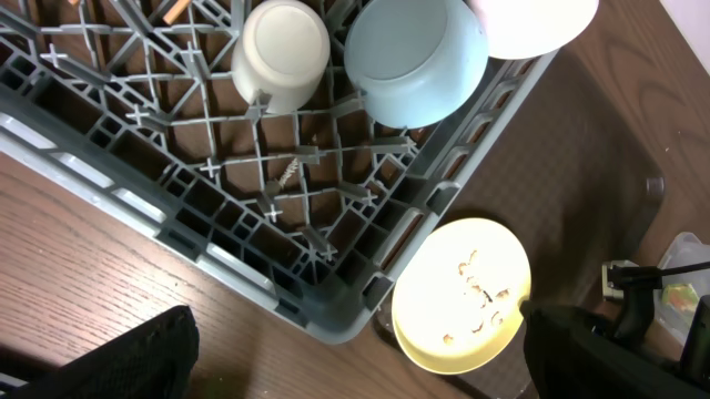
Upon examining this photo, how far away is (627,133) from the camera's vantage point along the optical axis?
49.0 cm

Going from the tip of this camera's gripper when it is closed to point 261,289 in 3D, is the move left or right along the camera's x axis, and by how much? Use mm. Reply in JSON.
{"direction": "left", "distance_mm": 68}

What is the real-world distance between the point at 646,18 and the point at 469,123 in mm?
353

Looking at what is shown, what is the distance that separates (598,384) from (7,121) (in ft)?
1.04

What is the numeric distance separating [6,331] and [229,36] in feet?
1.01

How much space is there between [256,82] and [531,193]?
0.36 metres

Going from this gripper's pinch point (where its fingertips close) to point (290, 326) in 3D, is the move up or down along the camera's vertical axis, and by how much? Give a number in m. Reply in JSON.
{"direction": "down", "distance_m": 0.097}

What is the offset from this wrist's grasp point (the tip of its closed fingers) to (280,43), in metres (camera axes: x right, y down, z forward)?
(-0.049, -0.135, 0.136)

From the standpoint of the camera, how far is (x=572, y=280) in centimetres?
48.9

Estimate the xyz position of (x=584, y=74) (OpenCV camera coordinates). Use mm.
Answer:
(287, -159, 453)

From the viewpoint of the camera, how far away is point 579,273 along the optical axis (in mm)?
492

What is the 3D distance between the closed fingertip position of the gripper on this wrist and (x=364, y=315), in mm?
200

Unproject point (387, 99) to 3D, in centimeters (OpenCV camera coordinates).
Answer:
(2.3, -7.7, 27.3)

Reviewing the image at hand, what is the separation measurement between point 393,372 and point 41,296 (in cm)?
35.1

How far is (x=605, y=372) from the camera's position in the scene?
62 mm

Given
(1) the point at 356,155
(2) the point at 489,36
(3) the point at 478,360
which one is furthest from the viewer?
(3) the point at 478,360

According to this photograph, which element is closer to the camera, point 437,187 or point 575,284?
point 437,187

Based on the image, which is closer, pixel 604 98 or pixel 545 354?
pixel 545 354

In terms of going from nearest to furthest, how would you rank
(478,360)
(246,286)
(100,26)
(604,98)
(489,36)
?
(246,286)
(100,26)
(489,36)
(478,360)
(604,98)

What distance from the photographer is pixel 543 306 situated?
0.48 meters

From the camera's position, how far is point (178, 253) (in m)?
0.23

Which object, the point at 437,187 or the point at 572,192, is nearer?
the point at 437,187

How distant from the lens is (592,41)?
0.45m

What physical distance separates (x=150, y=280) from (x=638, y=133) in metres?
0.63

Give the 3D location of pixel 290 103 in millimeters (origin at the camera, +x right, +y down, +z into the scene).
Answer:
(-54, -77, 285)

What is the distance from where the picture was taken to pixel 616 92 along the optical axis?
476mm

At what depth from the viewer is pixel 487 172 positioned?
424mm
